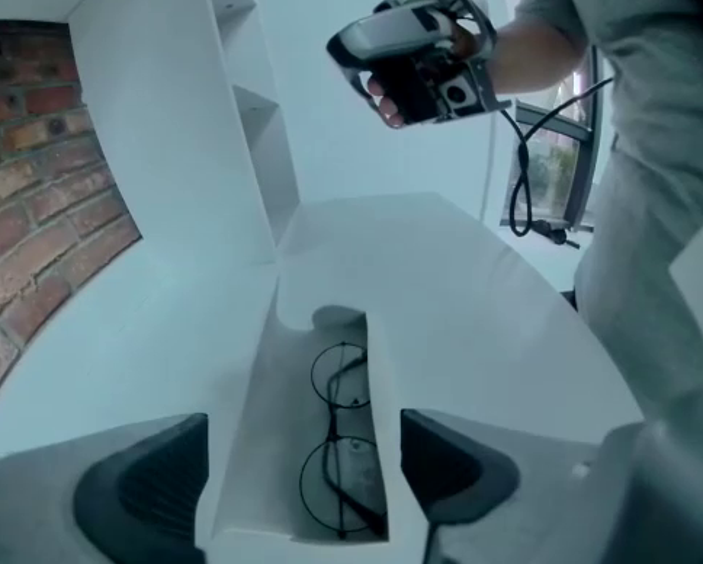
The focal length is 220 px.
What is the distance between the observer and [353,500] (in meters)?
0.092

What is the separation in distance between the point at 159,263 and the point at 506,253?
57.2 centimetres

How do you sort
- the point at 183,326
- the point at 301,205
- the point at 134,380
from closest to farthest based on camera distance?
the point at 134,380 < the point at 183,326 < the point at 301,205

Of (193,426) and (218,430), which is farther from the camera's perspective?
(218,430)

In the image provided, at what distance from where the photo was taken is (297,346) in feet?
0.628

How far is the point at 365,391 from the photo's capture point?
0.153 meters

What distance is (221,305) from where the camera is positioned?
24.5 cm

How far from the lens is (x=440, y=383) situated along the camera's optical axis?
0.162 meters

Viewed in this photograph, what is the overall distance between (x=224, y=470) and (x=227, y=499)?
21 mm

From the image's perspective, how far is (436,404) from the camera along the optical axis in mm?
148

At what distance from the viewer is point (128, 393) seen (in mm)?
137

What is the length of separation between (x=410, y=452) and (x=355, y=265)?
0.831ft

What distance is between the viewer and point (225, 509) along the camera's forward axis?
0.079m

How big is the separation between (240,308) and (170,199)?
0.203 m

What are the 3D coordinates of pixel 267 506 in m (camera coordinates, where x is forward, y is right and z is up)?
(0.086, -0.045, -0.137)

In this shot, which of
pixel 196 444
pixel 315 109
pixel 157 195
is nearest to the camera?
pixel 196 444

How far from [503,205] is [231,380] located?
719 millimetres

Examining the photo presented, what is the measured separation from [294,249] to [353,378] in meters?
0.247

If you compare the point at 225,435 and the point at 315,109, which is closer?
the point at 225,435

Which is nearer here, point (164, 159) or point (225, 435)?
point (225, 435)

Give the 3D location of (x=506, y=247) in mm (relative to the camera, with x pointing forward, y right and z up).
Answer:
(326, 245, 58)

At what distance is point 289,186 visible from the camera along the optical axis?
0.512 metres

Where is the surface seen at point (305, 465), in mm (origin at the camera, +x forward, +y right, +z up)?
(109, -25, -117)
